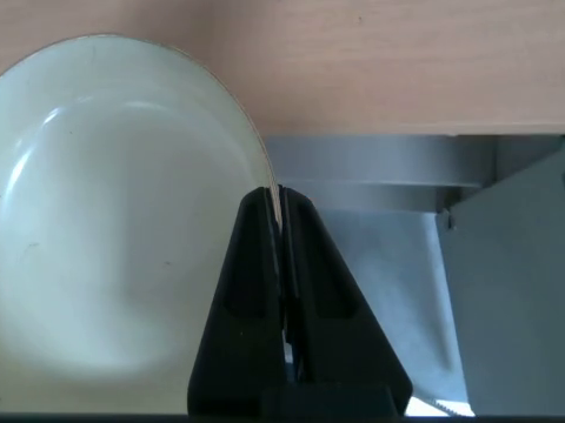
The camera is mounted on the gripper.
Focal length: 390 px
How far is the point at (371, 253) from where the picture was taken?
approximately 938 millimeters
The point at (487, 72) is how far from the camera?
approximately 232 millimeters
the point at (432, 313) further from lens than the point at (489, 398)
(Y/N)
Y
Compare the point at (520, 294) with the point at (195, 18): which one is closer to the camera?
the point at (195, 18)
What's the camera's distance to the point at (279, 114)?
approximately 252 millimeters
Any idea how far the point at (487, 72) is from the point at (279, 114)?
approximately 123 millimeters
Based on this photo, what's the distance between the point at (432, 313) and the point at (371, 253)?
approximately 188 millimeters
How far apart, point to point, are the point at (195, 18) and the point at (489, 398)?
approximately 709 millimeters
